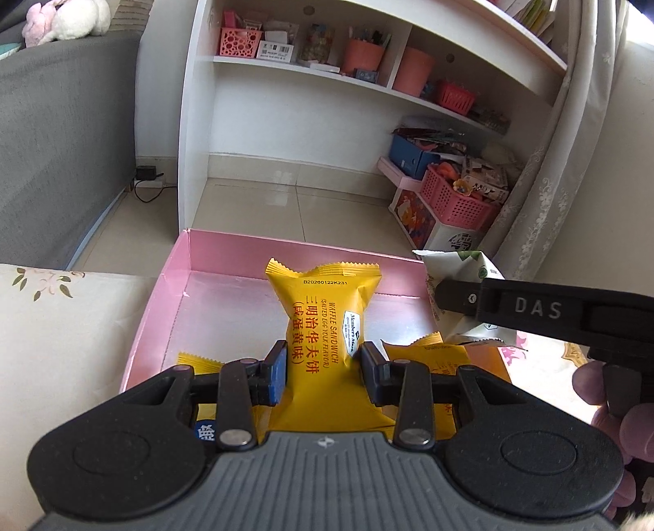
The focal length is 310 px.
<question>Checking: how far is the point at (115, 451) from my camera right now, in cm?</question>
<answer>4.6 centimetres.</answer>
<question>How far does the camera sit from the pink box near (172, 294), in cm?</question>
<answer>20.6 centimetres.</answer>
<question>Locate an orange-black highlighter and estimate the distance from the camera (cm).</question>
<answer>This image doesn't seem to have an orange-black highlighter in it.</answer>
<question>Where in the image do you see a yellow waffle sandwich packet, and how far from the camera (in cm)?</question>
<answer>(323, 311), 15.0 centimetres</answer>
